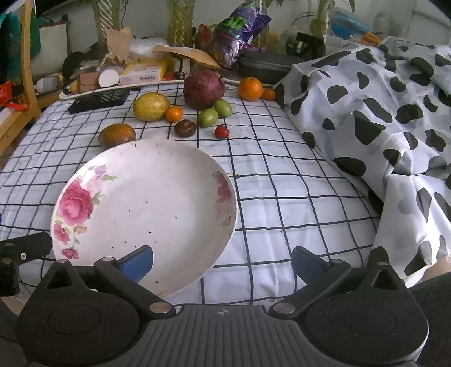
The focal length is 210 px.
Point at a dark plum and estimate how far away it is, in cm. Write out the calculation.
Position in the image: (185, 128)
Opposite edges: (174, 131), (196, 125)
Apparent span = √((196 - 174)² + (131 - 125)²) = 23 px
Actual span ≈ 3.6 cm
Distance from the camera = focal length × actual span / apparent span = 210 × 3.6 / 23 = 32.9 cm
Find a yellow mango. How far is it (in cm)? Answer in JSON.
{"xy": [151, 106], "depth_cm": 31.2}
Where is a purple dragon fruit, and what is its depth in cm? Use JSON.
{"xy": [203, 89], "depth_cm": 33.3}
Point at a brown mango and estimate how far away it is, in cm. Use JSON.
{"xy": [117, 135], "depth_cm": 26.4}
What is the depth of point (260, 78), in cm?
43.2
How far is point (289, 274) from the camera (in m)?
0.197
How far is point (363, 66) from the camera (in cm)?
32.5
